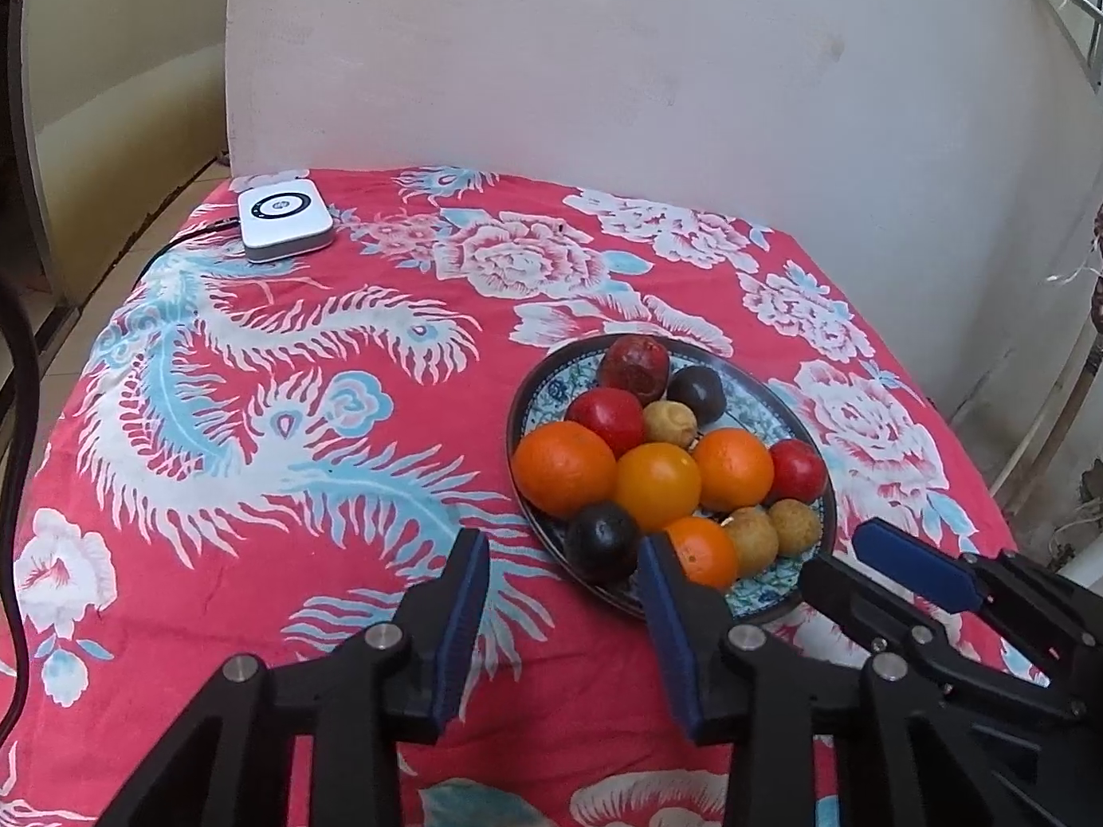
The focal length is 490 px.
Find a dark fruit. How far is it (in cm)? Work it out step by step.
Position in the image: (697, 386)
Edge pixels: (678, 373), (724, 412)
Apparent size = √((724 − 678)² + (412 − 373)²) = 60 px
Real size ≈ 2.8 cm
Depth = focal length × real size / apparent size = 490 × 2.8 / 60 = 22.9 cm
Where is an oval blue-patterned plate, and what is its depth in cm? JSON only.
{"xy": [569, 371], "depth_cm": 21.8}
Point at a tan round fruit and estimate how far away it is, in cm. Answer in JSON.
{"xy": [755, 540], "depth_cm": 15.7}
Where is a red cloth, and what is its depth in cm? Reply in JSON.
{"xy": [276, 443], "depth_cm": 17.0}
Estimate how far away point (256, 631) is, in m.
0.122
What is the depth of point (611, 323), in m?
0.271
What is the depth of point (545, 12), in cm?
27.3
